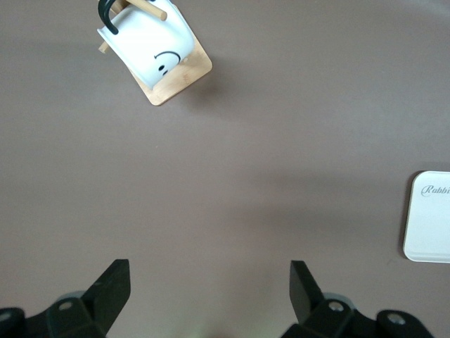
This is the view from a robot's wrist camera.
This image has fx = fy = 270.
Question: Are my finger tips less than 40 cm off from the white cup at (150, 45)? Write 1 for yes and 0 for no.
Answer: 1

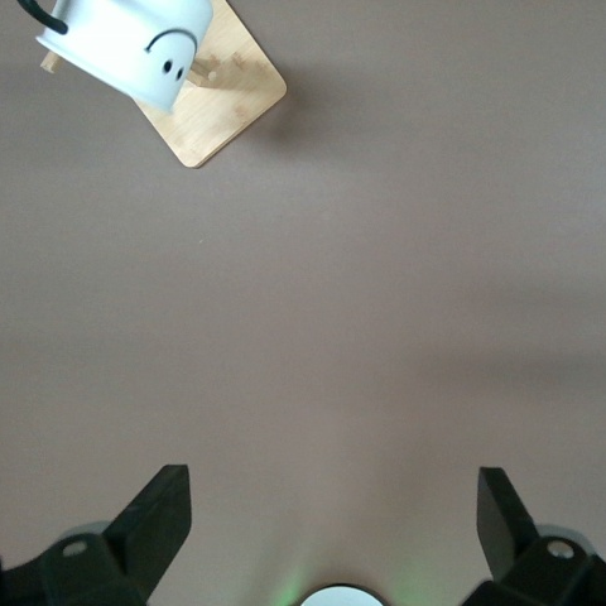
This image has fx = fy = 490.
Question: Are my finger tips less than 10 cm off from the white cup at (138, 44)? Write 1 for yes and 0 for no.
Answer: 0

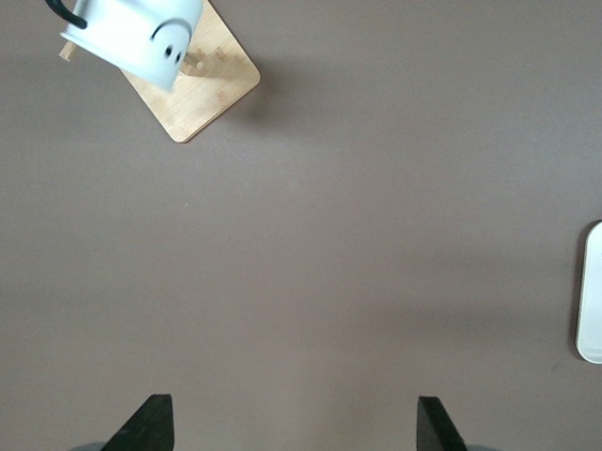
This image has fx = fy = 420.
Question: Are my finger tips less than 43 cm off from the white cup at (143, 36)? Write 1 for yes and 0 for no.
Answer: 1

